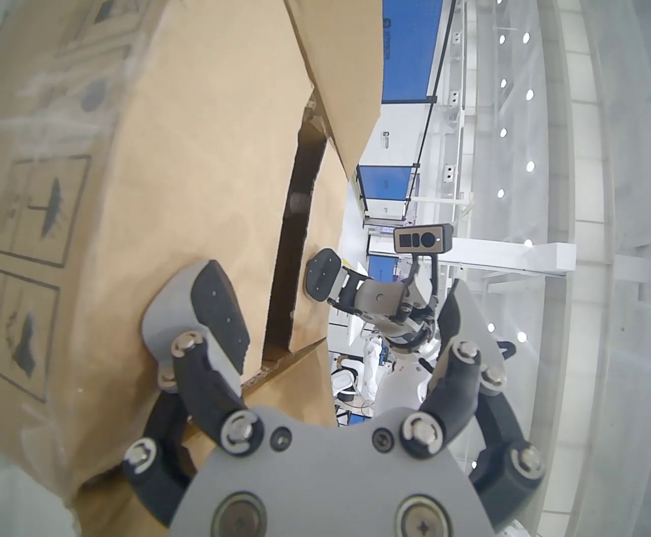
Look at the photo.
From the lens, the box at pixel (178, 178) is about 88 mm away.
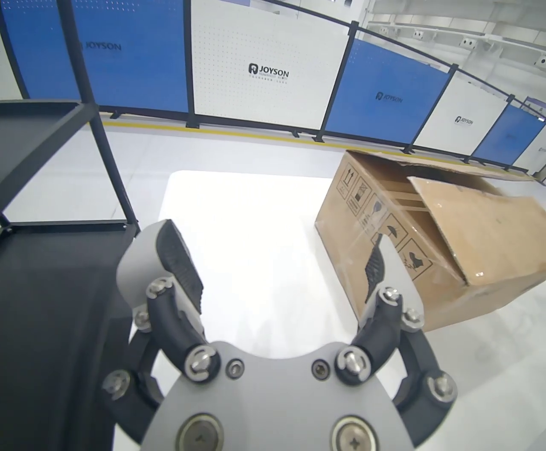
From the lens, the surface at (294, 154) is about 2134 mm away.
